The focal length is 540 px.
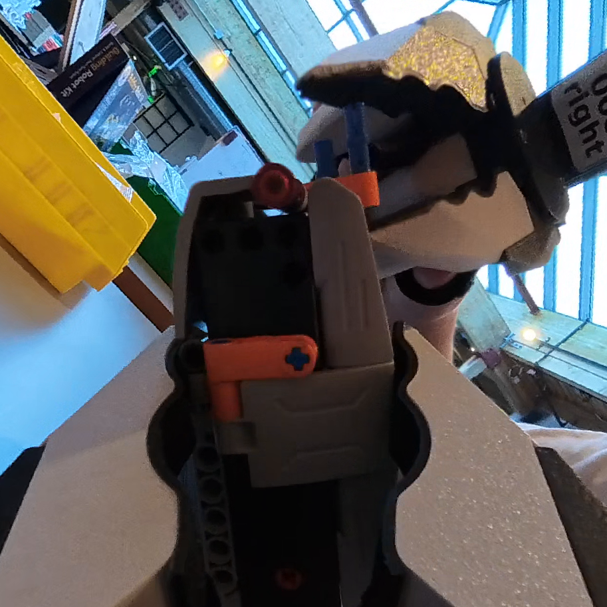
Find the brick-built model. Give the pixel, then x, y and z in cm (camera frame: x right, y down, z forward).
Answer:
(280, 430), at (-0.5, 2.8, 11.0)

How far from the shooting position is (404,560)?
68 millimetres

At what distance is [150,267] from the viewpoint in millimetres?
984

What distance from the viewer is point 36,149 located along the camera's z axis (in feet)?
1.507

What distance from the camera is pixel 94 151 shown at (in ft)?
2.130

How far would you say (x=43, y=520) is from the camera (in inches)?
2.92

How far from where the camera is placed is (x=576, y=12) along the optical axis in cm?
540.5

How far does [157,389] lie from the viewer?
10.4 centimetres
